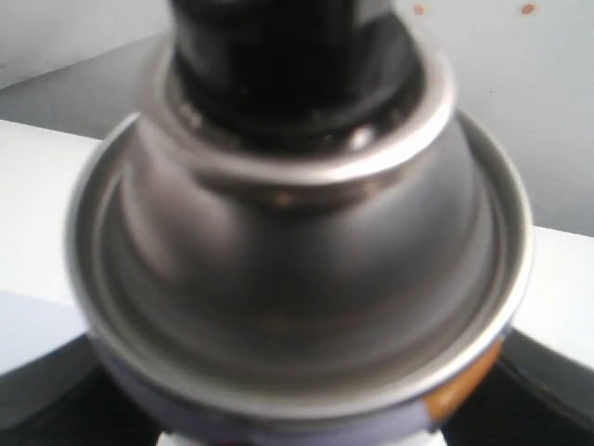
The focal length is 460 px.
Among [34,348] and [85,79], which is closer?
[34,348]

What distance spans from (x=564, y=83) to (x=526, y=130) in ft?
0.157

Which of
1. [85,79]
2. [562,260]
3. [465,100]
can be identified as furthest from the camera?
[85,79]

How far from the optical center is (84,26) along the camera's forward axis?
47.2cm

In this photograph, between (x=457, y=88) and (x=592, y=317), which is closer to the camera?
(x=592, y=317)

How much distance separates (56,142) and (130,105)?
0.310 feet

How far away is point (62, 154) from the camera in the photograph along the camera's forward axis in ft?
1.438

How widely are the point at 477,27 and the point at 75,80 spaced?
419 mm

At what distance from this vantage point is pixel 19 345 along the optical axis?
285 mm

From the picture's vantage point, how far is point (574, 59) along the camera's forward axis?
1.166ft

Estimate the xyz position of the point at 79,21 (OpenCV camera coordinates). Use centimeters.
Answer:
(-22.1, -18.6, 47.1)

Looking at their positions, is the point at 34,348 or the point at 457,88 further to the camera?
the point at 457,88

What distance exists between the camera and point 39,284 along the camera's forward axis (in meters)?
0.322

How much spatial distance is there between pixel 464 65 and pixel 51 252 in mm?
360

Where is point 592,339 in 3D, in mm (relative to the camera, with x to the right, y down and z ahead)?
(193, 88, 300)

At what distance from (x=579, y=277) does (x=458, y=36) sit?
208mm

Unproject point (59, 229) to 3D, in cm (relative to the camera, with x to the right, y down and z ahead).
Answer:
(-18.6, 2.0, 36.3)

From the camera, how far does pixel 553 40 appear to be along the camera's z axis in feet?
1.158

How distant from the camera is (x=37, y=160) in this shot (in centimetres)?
43.1

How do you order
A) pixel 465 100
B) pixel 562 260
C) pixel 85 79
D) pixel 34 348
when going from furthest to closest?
pixel 85 79 → pixel 465 100 → pixel 562 260 → pixel 34 348

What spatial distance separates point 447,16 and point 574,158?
6.55 inches

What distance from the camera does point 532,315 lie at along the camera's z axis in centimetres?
31.4

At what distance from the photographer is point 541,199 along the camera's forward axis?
433 mm
